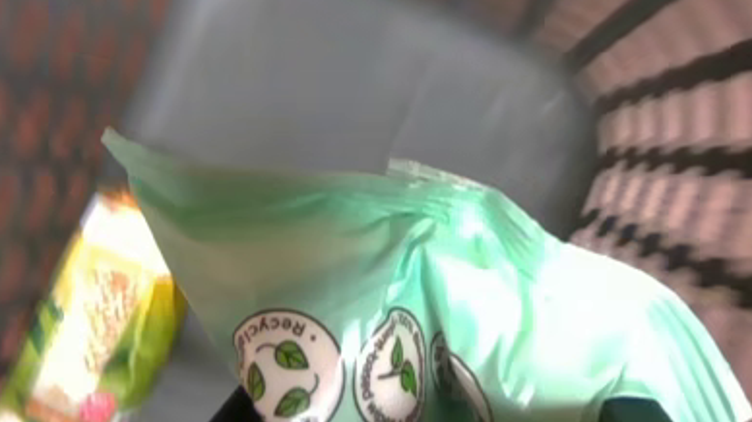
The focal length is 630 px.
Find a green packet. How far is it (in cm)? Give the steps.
Position in the image: (95, 349)
Endpoints: (38, 315), (157, 371)
Apparent span = √((157 - 38)² + (371 - 315)²) = 132 px
True span ≈ 5.9 cm
Distance = focal length × true span / apparent span = 630 × 5.9 / 132 = 28.2 cm
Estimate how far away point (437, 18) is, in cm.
31.9
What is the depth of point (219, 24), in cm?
32.3
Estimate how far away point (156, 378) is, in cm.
30.5
